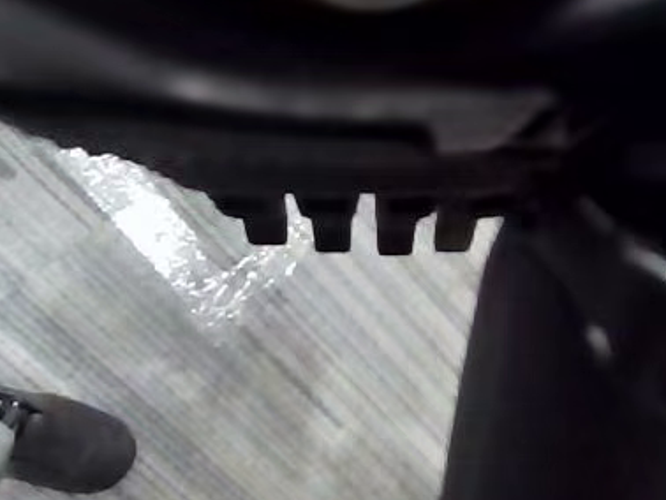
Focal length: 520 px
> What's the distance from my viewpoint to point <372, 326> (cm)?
Measured from the camera, point <372, 326> is 73.9cm away.
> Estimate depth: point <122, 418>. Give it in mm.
Along the camera's viewing axis, point <122, 418> is 575mm out.
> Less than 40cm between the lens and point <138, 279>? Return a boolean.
False
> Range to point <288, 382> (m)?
The z-distance from the camera to point <288, 382> is 0.665m.
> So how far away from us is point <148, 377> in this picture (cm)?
Point <148, 377> sits 59.0cm from the camera.
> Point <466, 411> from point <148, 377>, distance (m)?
The straight-line distance between point <466, 411> and point <148, 377> is 0.581m.
